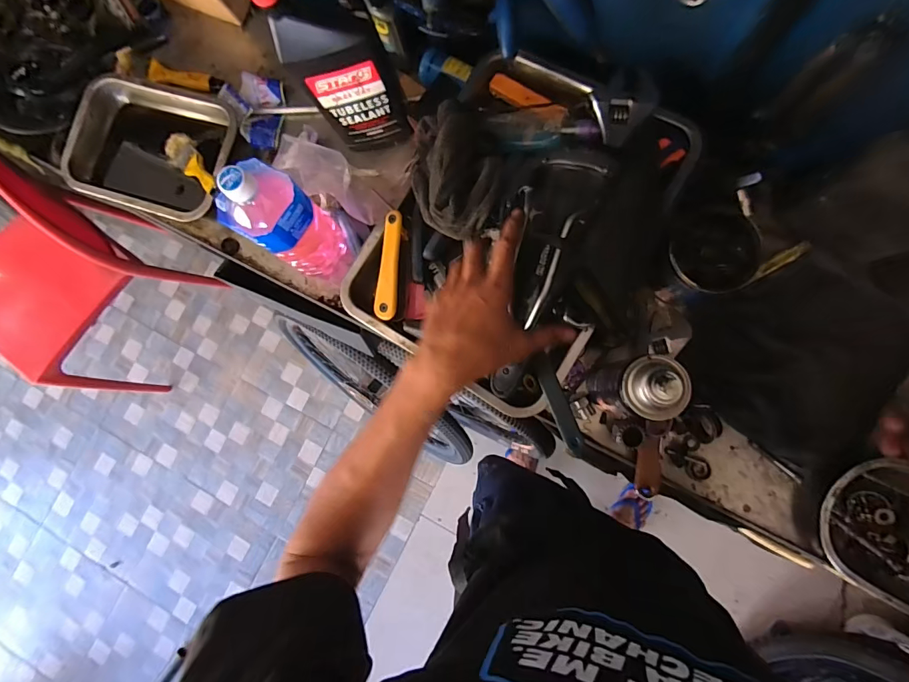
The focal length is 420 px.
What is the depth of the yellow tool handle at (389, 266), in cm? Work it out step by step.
Endpoints: (392, 210), (384, 321)
Actual span ≈ 13.6 cm
Span in pixels = √((392 − 384)² + (321 − 210)²) = 111 px
Distance from the camera = focal length × actual span ÷ span in pixels = 420 × 13.6 ÷ 111 = 51.5 cm
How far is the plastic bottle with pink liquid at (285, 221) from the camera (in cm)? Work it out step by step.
Endpoints: (215, 176), (353, 260)
Actual span ≈ 19.8 cm
Span in pixels = √((353 − 215)² + (260 − 176)²) = 162 px
Distance from the camera = focal length × actual span ÷ span in pixels = 420 × 19.8 ÷ 162 = 51.3 cm
